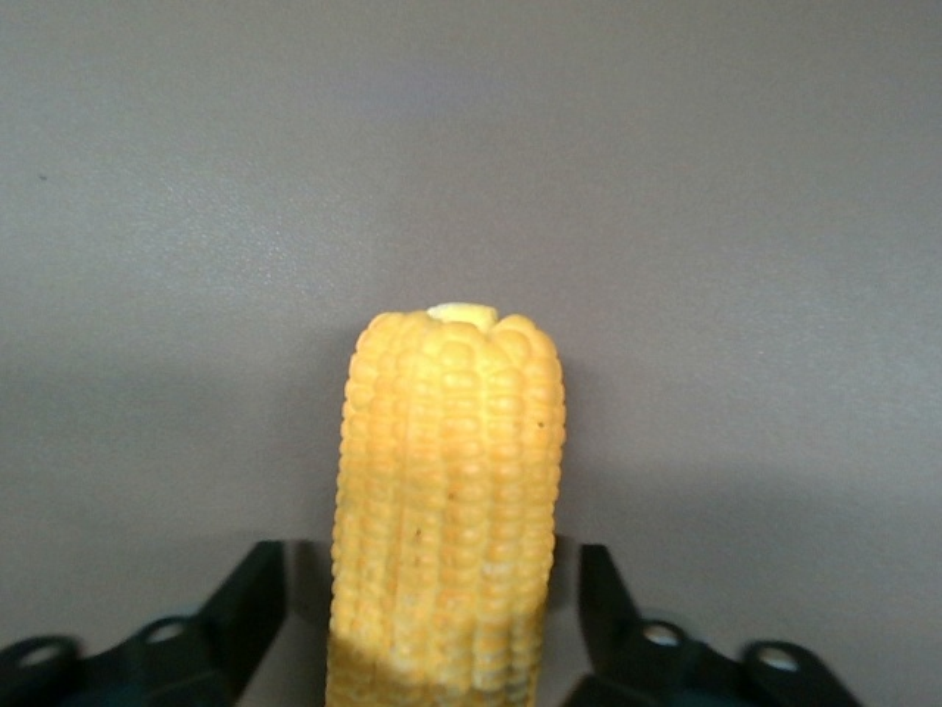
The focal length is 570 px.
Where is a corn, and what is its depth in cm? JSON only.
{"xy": [449, 488], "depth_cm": 11.1}
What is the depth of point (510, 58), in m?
0.159
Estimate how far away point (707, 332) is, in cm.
15.7
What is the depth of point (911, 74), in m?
0.159
